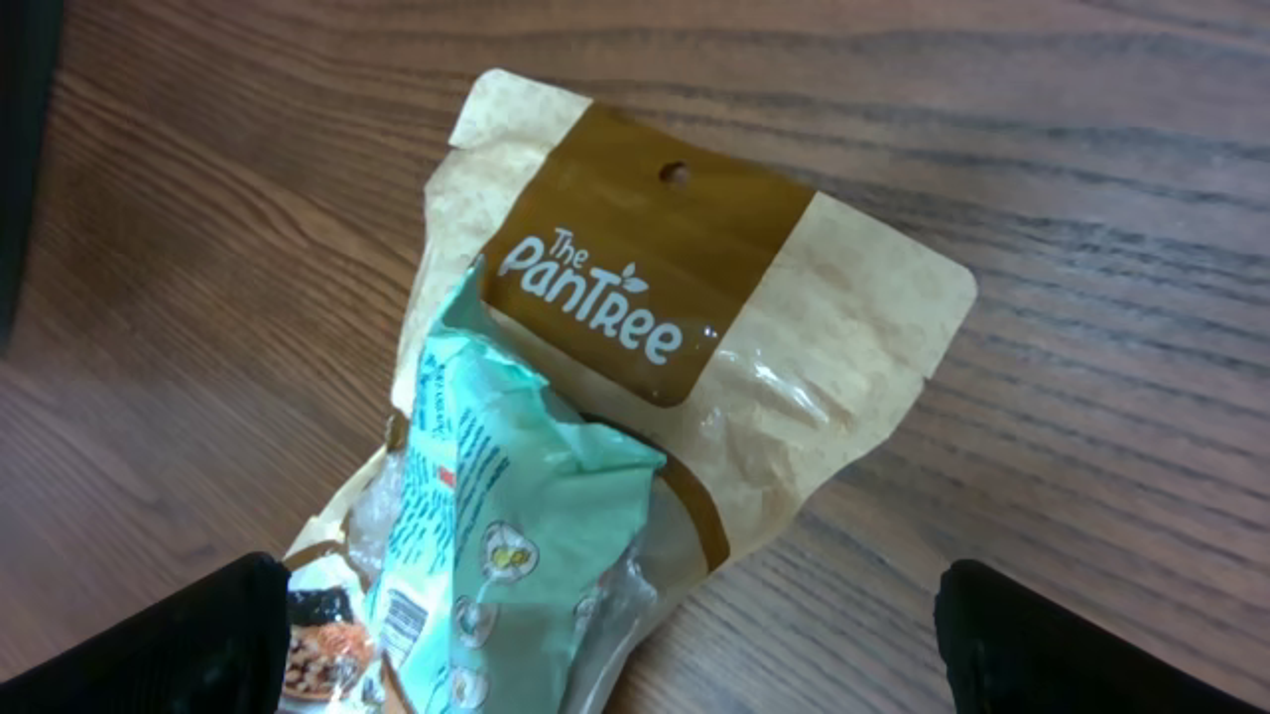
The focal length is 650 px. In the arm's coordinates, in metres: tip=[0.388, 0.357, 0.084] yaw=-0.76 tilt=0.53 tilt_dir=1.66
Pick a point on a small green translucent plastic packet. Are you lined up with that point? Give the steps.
Small green translucent plastic packet: at (526, 484)
Spot straight below the gripper: (729, 487)
Offset right in the picture ≈ -0.027 m
Offset up in the picture ≈ 0.009 m
Picture right, in the arm's axes = (cos(yaw), sin(yaw)) = (cos(-0.76), sin(-0.76)) = (0.725, -0.689)
Picture up, in the arm's axes = (-sin(yaw), cos(yaw)) = (0.689, 0.725)
Move = offset right × picture right + offset up × picture up = -0.027 × (0.725, -0.689) + 0.009 × (0.689, 0.725) = (-0.013, 0.025) m
Goal = tip + move = (0.388, 0.357) + (-0.013, 0.025) = (0.375, 0.382) m
Length of the move = √((-0.013)² + 0.025²) = 0.028 m
Lined up (within 0.02 m)? 0.028 ≥ 0.02, so no
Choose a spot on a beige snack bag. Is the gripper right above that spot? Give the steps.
Beige snack bag: at (735, 318)
Spot straight below the gripper: (729, 487)
Offset right in the picture ≈ -0.002 m
Offset up in the picture ≈ 0.038 m
Picture right, in the arm's axes = (cos(yaw), sin(yaw)) = (cos(-0.76), sin(-0.76)) = (0.725, -0.689)
Picture up, in the arm's axes = (-sin(yaw), cos(yaw)) = (0.689, 0.725)
Move = offset right × picture right + offset up × picture up = -0.002 × (0.725, -0.689) + 0.038 × (0.689, 0.725) = (0.025, 0.029) m
Goal = tip + move = (0.388, 0.357) + (0.025, 0.029) = (0.413, 0.386) m
Length of the move = √(0.025² + 0.029²) = 0.038 m
Lined up (within 0.02 m)? 0.038 ≥ 0.02, so no
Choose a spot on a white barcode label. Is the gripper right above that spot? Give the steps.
White barcode label: at (407, 615)
Spot straight below the gripper: (729, 487)
Offset right in the picture ≈ -0.084 m
Offset up in the picture ≈ -0.042 m
Picture right, in the arm's axes = (cos(yaw), sin(yaw)) = (cos(-0.76), sin(-0.76)) = (0.725, -0.689)
Picture up, in the arm's axes = (-sin(yaw), cos(yaw)) = (0.689, 0.725)
Move = offset right × picture right + offset up × picture up = -0.084 × (0.725, -0.689) + (-0.042) × (0.689, 0.725) = (-0.090, 0.027) m
Goal = tip + move = (0.388, 0.357) + (-0.090, 0.027) = (0.298, 0.384) m
Length of the move = √((-0.090)² + 0.027²) = 0.094 m
Lined up (within 0.02 m)? 0.094 ≥ 0.02, so no
